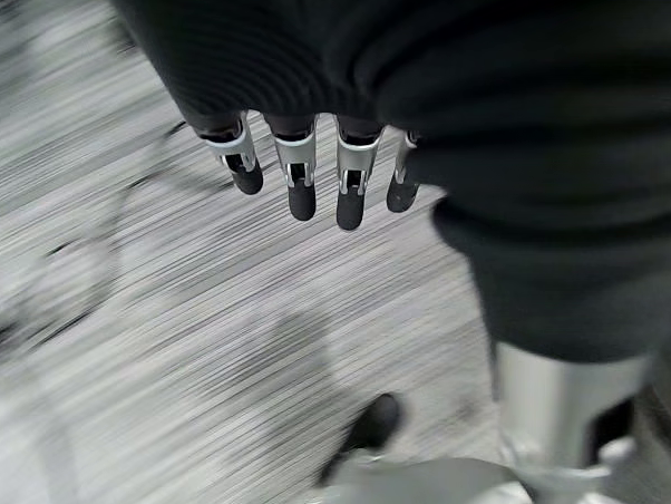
Estimate the camera's range to the point at (356, 310). Use centimetres. No need to be exact. Leave out the unit.
Answer: 60
Distance between the point at (239, 129) and the point at (548, 365) please
Use centimetres. No need to be exact. Leave out the unit.
Answer: 15
How far does the point at (548, 365) lie from the point of view of this shot, in centimetres? No need to be exact. Leave out the unit.
Answer: 10
distance from camera to the point at (9, 212), in centimetres? No need to be exact. Leave out the unit.
Answer: 64
Camera distance of the point at (626, 328), in centimetres? No need to be exact. Leave out the unit.
Answer: 8
I need the actual distance from the point at (9, 212) to the point at (204, 498), not the on-screen one. Use centimetres. No need to be exact. Leave out the unit.
Answer: 61
I'd like to know how much farther the point at (239, 129) is than the point at (655, 98) from where the camera is. Use centimetres. No need to be exact. Leave out the unit.
Answer: 11
